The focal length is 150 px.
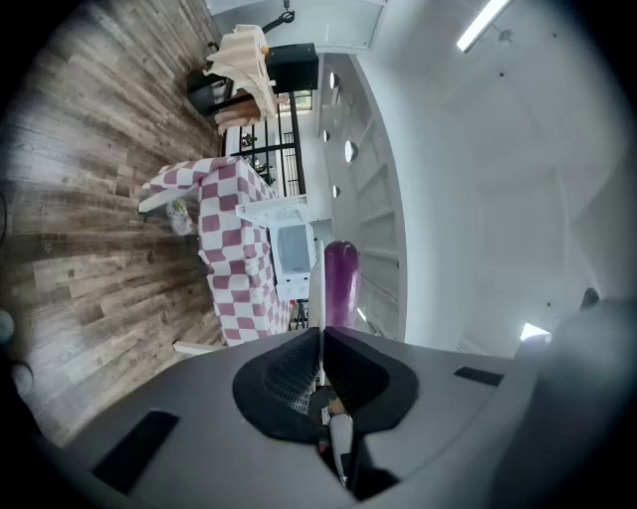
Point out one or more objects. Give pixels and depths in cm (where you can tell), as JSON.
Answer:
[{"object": "plate", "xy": [316, 283]}, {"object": "eggplant", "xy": [340, 279], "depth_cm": 13.5}]

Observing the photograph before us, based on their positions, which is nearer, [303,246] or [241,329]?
[241,329]

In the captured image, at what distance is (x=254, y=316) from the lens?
1.980 feet

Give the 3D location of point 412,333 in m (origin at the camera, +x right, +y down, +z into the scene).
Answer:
(1.385, 1.195, 1.849)

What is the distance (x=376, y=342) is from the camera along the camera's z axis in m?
0.078

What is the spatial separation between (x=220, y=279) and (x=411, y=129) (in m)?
2.770

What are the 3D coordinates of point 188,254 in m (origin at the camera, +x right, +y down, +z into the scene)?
(-1.086, 0.010, 1.026)

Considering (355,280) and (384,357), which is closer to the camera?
(384,357)

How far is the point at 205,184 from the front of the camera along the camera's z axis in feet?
1.715

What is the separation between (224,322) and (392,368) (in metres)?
0.782

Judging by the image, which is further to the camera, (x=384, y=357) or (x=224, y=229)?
(x=224, y=229)

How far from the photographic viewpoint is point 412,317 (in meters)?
1.820

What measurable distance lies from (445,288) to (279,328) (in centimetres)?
232.4

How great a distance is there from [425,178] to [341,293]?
2.328m

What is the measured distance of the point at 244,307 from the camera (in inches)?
23.59

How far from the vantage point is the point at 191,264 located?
105.1 cm

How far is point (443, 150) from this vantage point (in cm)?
161.4

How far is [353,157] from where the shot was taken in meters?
3.184
